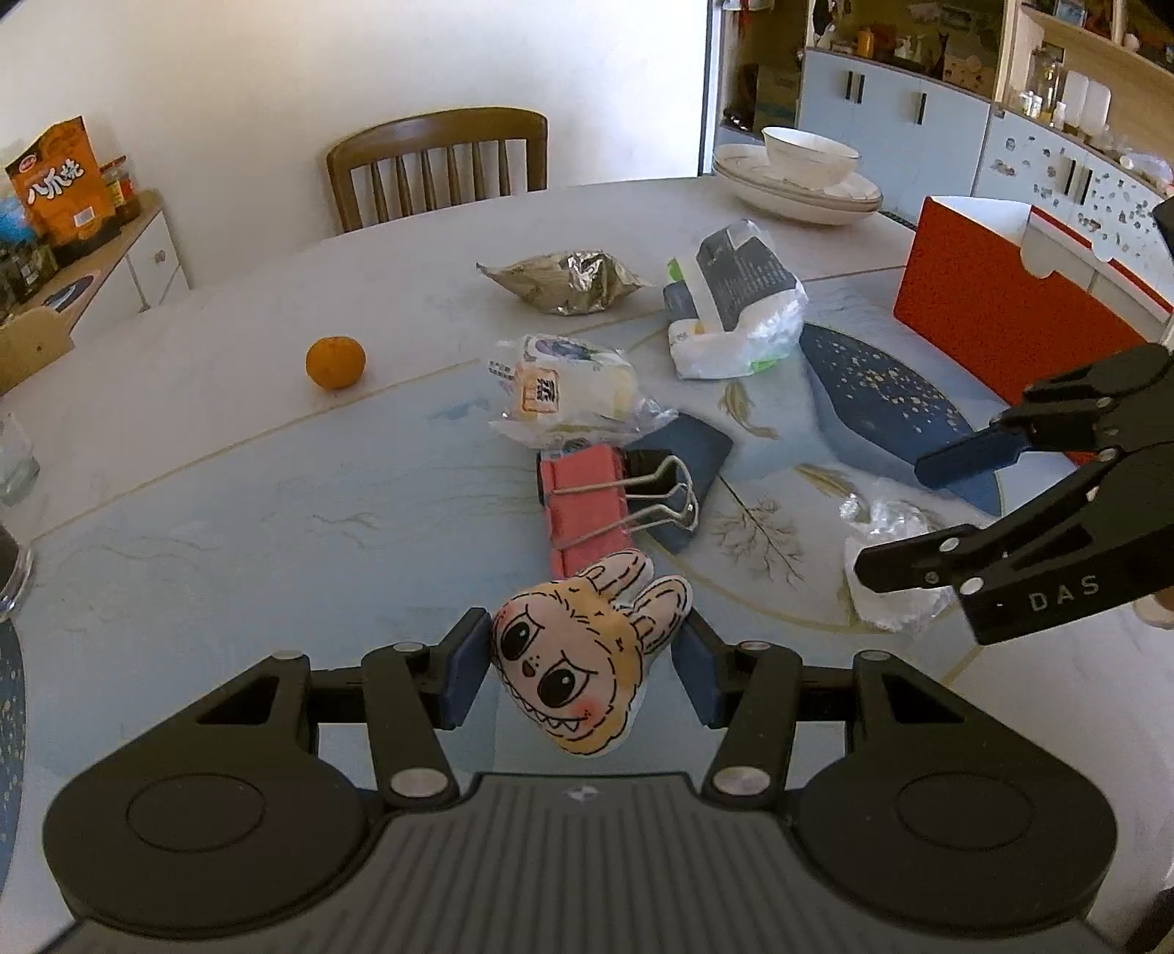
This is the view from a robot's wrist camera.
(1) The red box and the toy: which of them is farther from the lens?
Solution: red box
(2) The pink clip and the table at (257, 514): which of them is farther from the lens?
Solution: table
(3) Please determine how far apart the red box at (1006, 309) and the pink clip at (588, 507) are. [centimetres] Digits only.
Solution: 33.1
